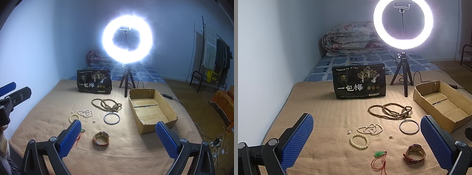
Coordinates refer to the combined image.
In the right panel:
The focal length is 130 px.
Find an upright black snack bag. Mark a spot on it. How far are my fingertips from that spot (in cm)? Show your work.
Where the fingertips would meet: at (365, 112), depth ≈ 13.1 cm
Upright black snack bag: at (359, 82), depth ≈ 58.6 cm
Forward = object depth - fingertip depth = 58.6 - 13.1 = 45.5 cm
Right of the fingertips ≈ -2.4 cm
Down from the fingertips ≈ -1.9 cm
Straight-line distance = sqrt(forward^2 + right^2 + down^2) = sqrt(45.5^2 + (-2.4)^2 + (-1.9)^2) = 45.6 cm
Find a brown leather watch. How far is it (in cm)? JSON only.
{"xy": [414, 154], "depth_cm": 31.2}
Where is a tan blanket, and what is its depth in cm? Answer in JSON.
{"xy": [327, 114], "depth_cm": 50.1}
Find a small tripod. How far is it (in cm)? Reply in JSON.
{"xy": [403, 63], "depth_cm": 59.0}
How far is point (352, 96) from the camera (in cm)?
59.4
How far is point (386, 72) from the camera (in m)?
0.877
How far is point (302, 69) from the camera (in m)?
0.837
